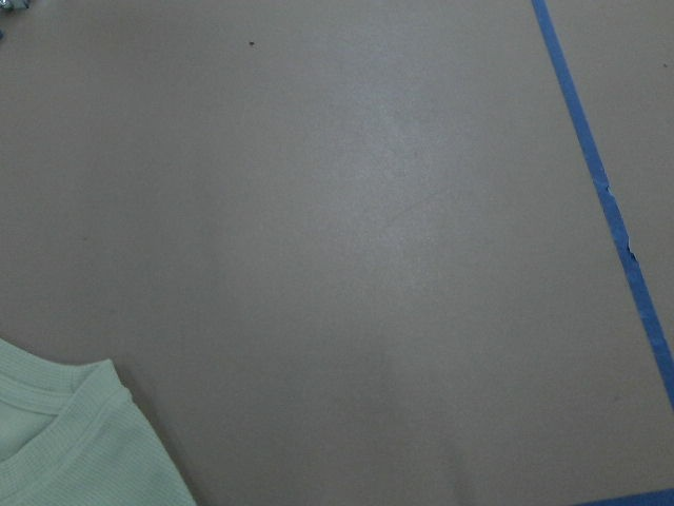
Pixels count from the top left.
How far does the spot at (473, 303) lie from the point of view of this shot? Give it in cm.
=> around 28 centimetres
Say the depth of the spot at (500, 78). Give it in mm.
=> around 341 millimetres
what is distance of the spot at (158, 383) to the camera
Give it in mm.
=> around 266 millimetres
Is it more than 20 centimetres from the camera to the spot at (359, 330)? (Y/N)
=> Y
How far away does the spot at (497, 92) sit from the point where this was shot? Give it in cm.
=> around 34 centimetres
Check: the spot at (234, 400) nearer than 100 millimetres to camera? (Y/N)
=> N
